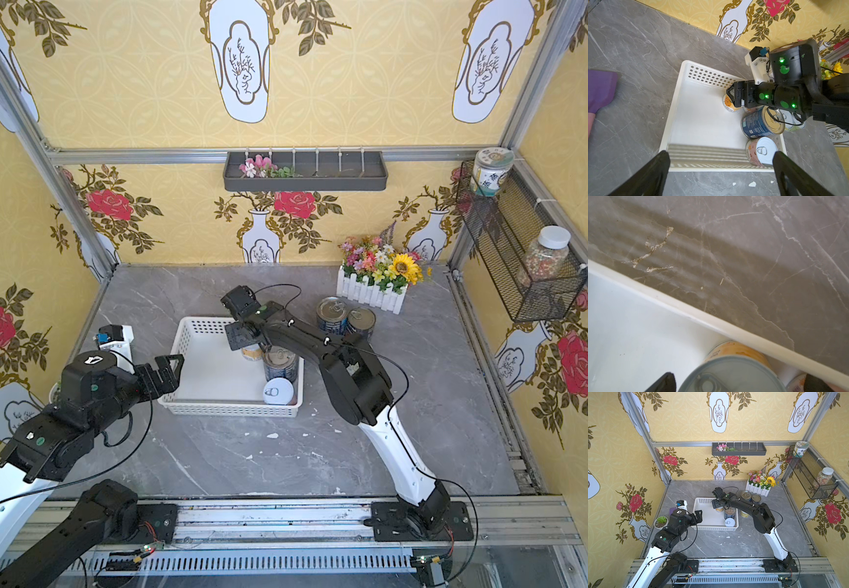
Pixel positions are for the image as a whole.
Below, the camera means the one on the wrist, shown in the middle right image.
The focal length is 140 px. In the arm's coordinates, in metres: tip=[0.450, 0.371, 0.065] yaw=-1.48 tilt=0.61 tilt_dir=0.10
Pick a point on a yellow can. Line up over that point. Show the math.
Yellow can: at (734, 391)
Going straight down, the gripper lands at: (737, 380)
Gap right in the image ≈ -0.002 m
Gap up in the image ≈ -0.004 m
Image right, in the arm's axes = (cos(yaw), sin(yaw)) = (cos(-1.48), sin(-1.48)) = (0.091, -0.996)
Image up, in the arm's axes = (-sin(yaw), cos(yaw)) = (0.996, 0.091)
Move = gap right · image right + gap up · image up = -0.002 · (0.091, -0.996) + (-0.004) · (0.996, 0.091) = (-0.004, 0.002) m
Target = tip + move = (0.450, 0.371) + (-0.004, 0.002) = (0.446, 0.373) m
Distance to move = √((-0.004)² + 0.002²) = 0.004 m
Lined up before moving (within 0.02 m)? 0.004 < 0.02, so yes
